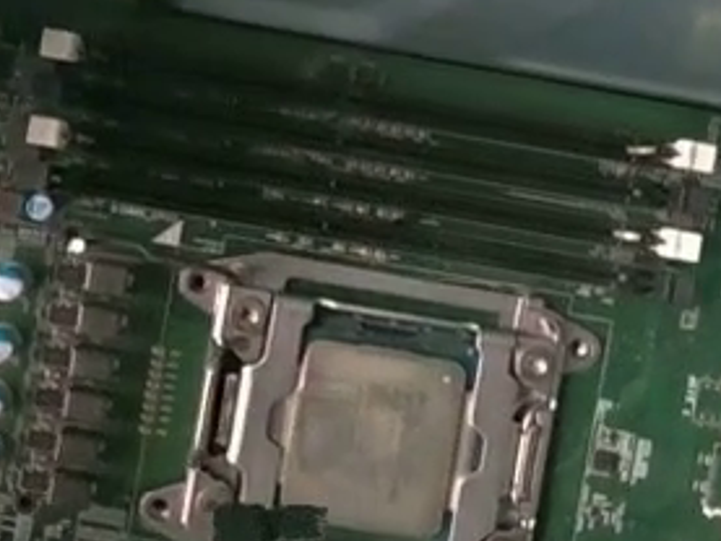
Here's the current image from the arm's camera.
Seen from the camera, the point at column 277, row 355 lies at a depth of 10 inches.
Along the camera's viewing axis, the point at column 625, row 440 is 11 inches out.
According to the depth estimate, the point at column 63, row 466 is 10 inches from the camera.
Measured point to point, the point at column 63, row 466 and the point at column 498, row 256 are 5 inches apart.
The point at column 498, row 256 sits 10 inches from the camera.
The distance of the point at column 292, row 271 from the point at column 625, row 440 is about 4 inches.
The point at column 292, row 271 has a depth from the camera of 10 inches.
